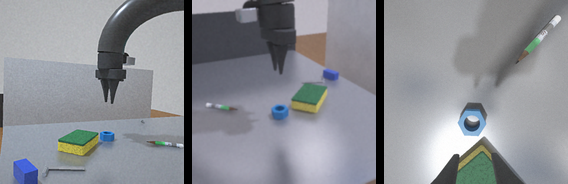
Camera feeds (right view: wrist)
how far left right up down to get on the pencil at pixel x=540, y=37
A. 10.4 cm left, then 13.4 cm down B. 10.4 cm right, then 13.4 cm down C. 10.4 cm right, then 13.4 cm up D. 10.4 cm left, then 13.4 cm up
C

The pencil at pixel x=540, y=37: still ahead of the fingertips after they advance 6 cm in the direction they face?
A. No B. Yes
B

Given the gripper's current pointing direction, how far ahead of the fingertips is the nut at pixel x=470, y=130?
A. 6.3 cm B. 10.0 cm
B

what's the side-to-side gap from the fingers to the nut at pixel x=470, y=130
0.6 cm left

